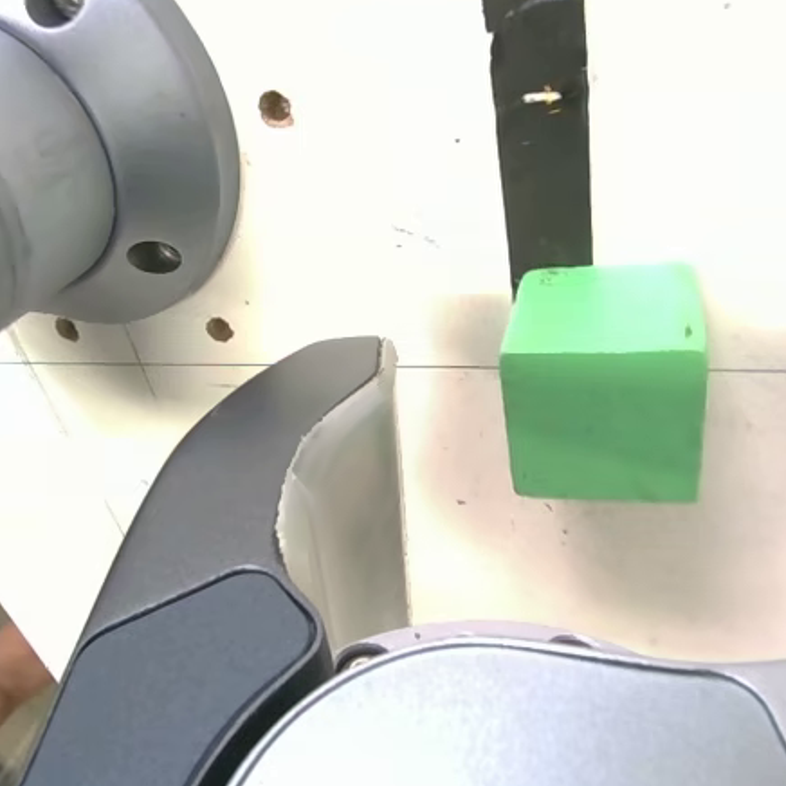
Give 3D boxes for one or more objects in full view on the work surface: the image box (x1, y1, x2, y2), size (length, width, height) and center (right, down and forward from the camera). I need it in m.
green cube: [499, 265, 708, 501]; [0.039, 0.039, 0.040]; [0.049, -0.004, 0.162] m

